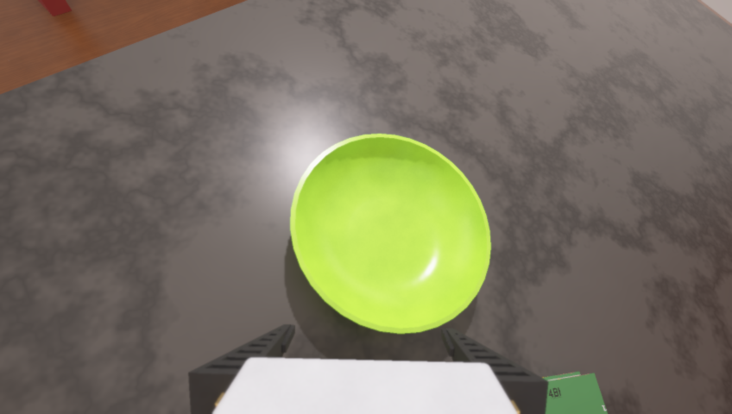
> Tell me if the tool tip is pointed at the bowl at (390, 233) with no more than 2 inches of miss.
Yes.
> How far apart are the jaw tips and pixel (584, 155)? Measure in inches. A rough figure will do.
12 inches.
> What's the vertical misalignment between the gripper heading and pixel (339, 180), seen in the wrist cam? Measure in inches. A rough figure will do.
Up 3 inches.
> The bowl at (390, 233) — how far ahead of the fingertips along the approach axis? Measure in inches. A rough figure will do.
3 inches.
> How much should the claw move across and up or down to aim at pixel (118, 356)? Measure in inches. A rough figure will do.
Left 6 inches; down 1 inch.
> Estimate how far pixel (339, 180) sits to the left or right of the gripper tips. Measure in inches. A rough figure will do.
Left 1 inch.
